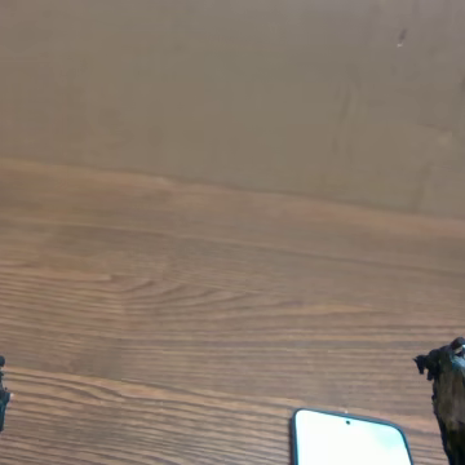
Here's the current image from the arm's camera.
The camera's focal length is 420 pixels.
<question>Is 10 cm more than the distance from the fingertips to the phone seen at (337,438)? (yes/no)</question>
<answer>no</answer>
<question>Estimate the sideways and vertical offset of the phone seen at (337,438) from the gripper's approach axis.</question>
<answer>8.7 cm to the right, 16.8 cm down</answer>
